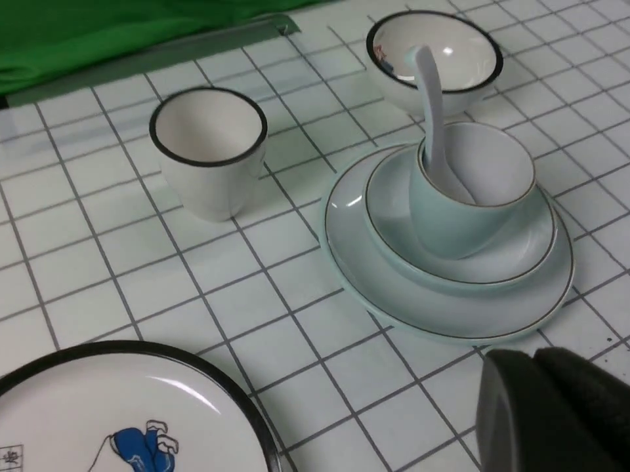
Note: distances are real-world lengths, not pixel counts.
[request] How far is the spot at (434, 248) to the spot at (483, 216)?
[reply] approx. 6.5 cm
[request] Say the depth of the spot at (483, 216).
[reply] approx. 36.0 cm
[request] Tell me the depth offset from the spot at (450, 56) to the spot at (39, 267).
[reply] approx. -14.4 cm
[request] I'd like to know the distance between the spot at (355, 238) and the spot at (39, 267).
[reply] approx. 22.0 cm
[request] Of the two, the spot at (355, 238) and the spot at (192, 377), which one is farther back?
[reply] the spot at (355, 238)
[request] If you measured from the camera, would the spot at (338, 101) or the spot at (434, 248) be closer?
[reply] the spot at (434, 248)
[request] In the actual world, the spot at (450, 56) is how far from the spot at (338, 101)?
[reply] approx. 11.0 cm
